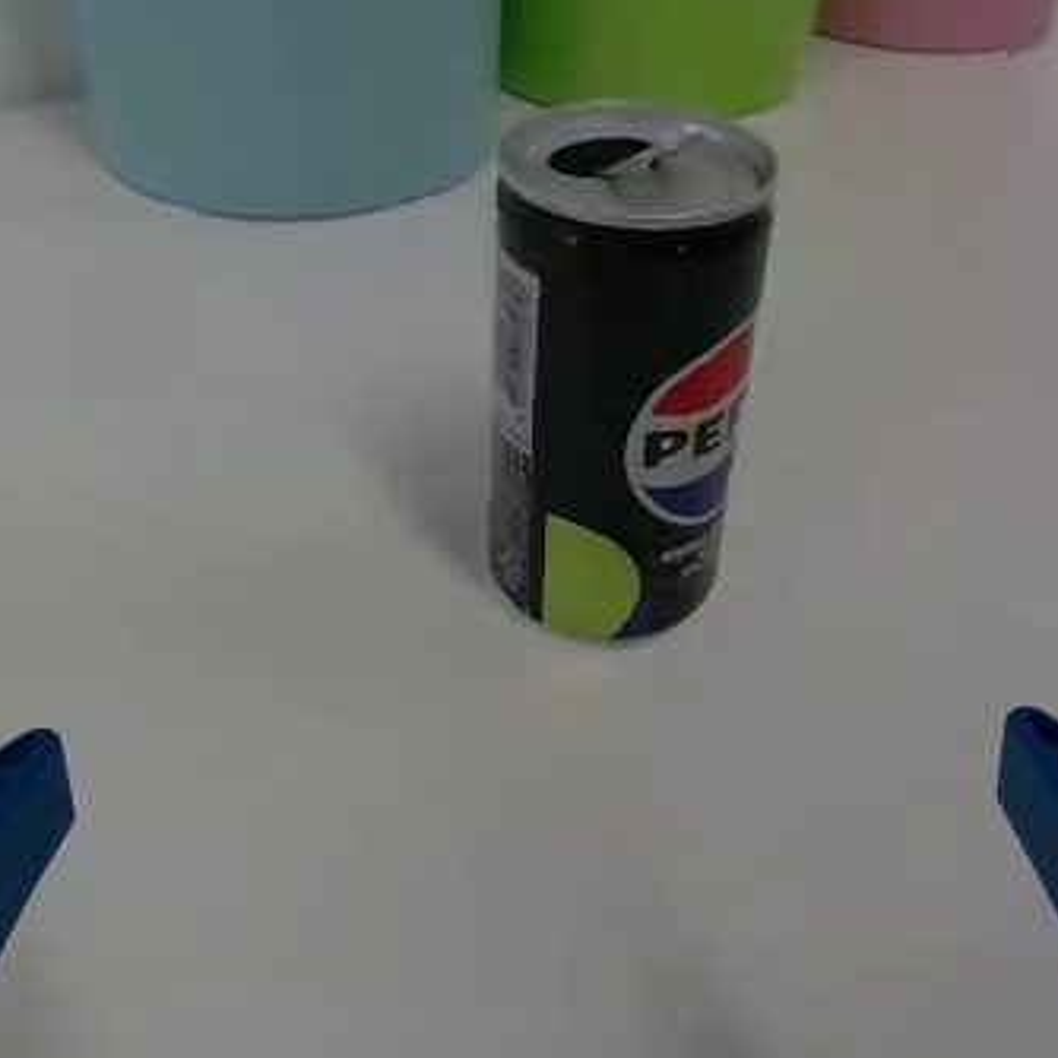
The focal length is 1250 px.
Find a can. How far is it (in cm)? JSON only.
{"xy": [628, 277], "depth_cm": 21.7}
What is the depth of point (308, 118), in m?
0.406
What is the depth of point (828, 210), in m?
0.449
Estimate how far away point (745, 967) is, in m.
0.207
